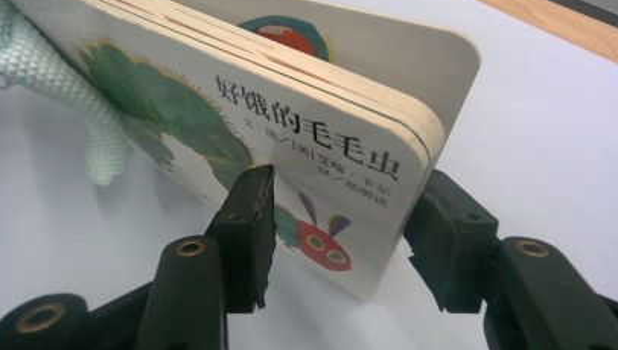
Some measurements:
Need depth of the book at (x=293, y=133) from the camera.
Approx. 3.1 inches
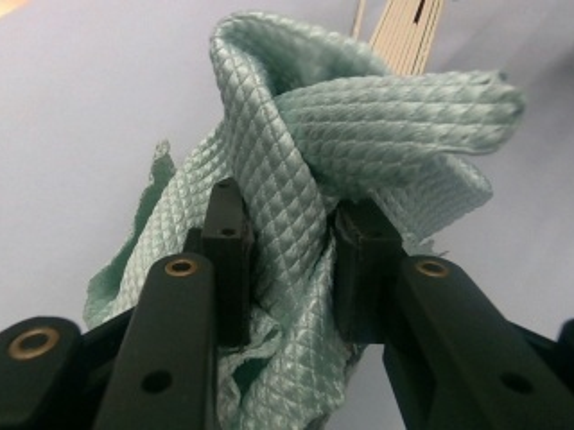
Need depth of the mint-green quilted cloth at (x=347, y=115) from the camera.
Approx. 3.5 inches
